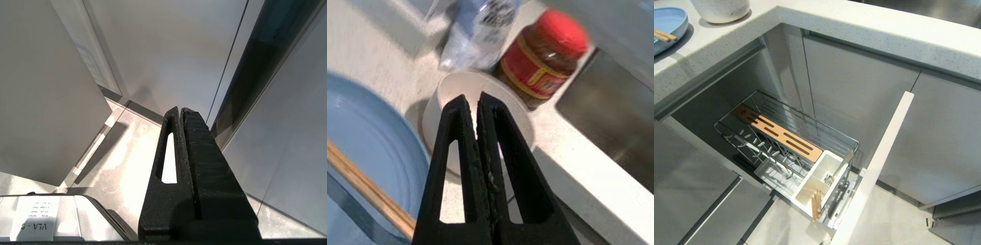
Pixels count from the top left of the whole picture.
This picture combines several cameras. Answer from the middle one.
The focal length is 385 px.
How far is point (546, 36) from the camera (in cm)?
45.6
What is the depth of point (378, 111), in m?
0.351
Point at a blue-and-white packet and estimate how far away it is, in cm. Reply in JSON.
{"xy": [486, 12], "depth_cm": 46.3}
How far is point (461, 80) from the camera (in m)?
0.398
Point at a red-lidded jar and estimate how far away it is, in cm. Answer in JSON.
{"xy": [546, 53], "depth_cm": 45.6}
